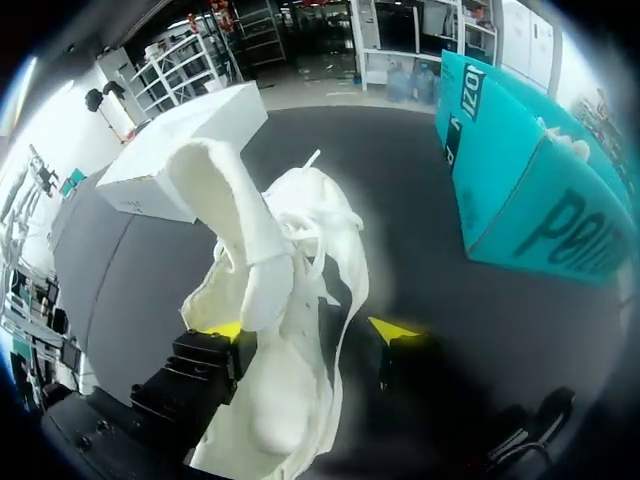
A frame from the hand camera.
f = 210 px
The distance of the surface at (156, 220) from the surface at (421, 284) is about 421 mm.
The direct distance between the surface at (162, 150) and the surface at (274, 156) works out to 394 mm.
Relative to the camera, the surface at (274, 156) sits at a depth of 319 mm.
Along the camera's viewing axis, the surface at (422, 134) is 292 mm out.
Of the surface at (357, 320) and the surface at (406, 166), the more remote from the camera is the surface at (406, 166).
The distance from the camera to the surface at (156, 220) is 310 mm.
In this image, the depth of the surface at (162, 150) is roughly 437 mm.
